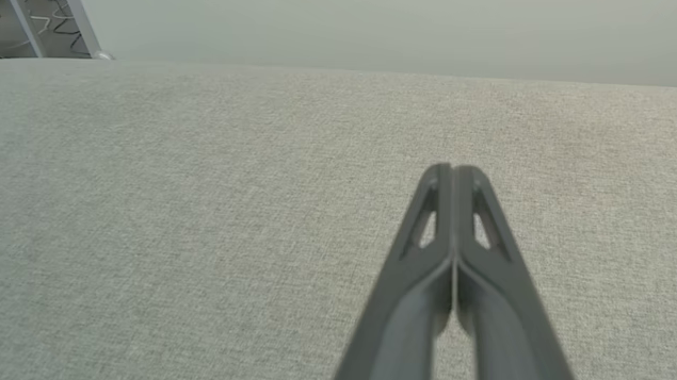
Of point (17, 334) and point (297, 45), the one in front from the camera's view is point (17, 334).
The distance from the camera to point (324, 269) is 28.1 cm.
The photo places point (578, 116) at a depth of 36.8 cm.
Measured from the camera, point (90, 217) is 34.5 cm away.
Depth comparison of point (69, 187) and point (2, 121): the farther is point (2, 121).
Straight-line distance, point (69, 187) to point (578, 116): 35.5 cm.
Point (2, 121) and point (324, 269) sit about 33.9 cm from each other.
